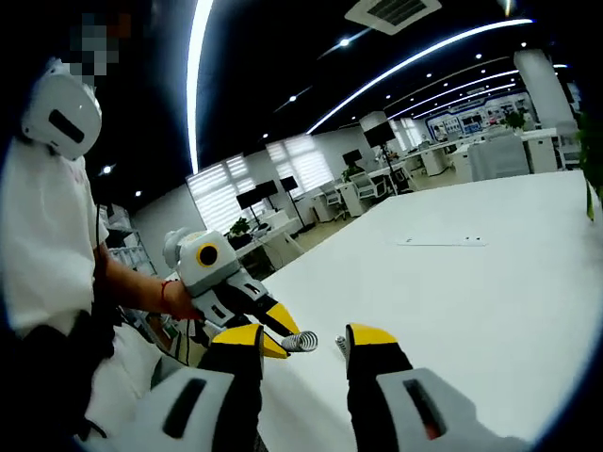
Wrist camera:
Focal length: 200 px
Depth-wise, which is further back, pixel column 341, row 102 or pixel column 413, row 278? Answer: pixel column 341, row 102
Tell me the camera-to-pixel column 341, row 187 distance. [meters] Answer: about 4.16 metres
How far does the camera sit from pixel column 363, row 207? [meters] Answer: about 4.00 metres
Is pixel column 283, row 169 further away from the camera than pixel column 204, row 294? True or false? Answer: true
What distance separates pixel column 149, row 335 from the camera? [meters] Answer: about 1.37 metres
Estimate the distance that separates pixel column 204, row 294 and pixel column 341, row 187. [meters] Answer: about 4.18 metres
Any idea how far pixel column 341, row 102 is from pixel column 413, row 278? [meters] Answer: about 4.89 metres
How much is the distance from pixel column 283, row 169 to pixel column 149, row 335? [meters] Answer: about 4.84 metres
